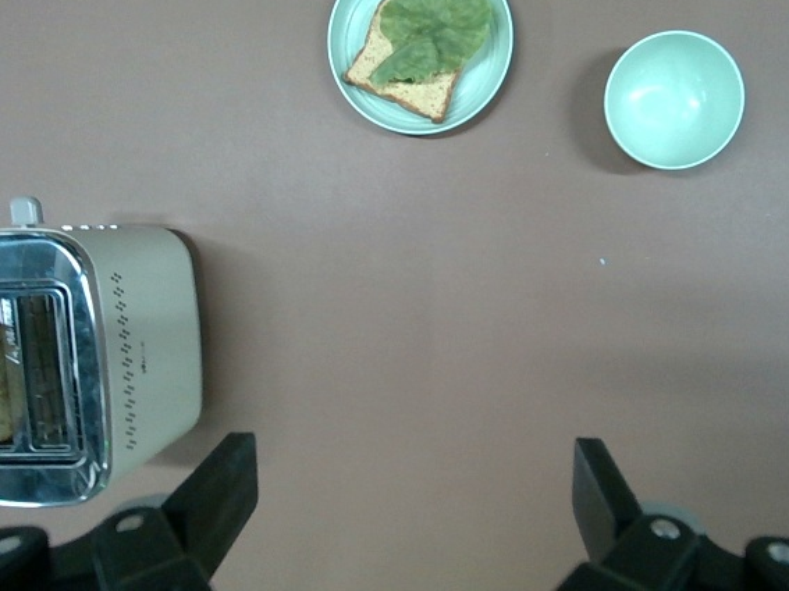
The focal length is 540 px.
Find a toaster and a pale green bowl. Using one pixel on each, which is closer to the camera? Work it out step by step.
Toaster: at (100, 330), depth ≈ 47.1 cm
Pale green bowl: at (675, 89), depth ≈ 56.6 cm
Compare the depths: 47.1 < 56.6
Answer: toaster
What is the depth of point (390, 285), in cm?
62.2
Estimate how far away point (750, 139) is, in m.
0.575
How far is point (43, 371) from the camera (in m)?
0.479
